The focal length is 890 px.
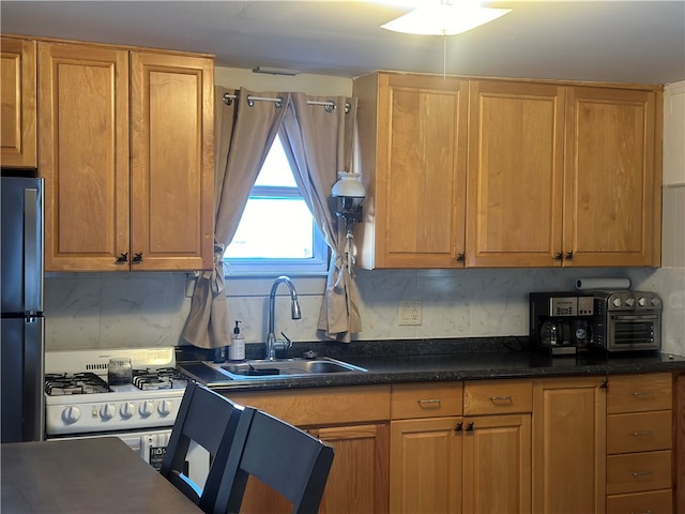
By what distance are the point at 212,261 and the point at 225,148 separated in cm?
57

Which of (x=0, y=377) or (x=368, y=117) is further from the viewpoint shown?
(x=368, y=117)

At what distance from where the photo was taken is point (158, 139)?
138 inches

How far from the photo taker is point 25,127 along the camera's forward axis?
10.8ft

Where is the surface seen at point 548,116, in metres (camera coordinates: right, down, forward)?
(0.97, -0.66, 4.18)

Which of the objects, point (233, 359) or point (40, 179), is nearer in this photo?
point (40, 179)

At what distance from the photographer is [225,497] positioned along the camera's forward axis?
1864mm

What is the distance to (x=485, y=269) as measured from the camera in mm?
4348

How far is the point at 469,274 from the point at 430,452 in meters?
1.04

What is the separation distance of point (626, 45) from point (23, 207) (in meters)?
2.32

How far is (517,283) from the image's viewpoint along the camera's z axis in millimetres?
4543

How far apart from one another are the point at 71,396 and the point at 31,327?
30 cm

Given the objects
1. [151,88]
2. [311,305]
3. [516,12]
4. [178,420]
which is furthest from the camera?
[311,305]

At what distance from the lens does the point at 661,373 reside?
13.5 ft

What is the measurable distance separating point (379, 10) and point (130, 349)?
5.81ft

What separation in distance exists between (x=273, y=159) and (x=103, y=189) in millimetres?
937

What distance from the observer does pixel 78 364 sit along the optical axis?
366cm

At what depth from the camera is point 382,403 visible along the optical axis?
12.1 feet

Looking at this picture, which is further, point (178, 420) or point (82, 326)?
point (82, 326)

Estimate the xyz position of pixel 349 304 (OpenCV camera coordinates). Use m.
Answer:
(0.03, 0.22, 4.10)

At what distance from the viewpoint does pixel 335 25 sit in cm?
313

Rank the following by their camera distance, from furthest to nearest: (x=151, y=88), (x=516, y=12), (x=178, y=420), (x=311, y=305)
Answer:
(x=311, y=305) > (x=151, y=88) > (x=516, y=12) > (x=178, y=420)

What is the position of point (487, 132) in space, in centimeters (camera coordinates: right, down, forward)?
(67, -57, 408)
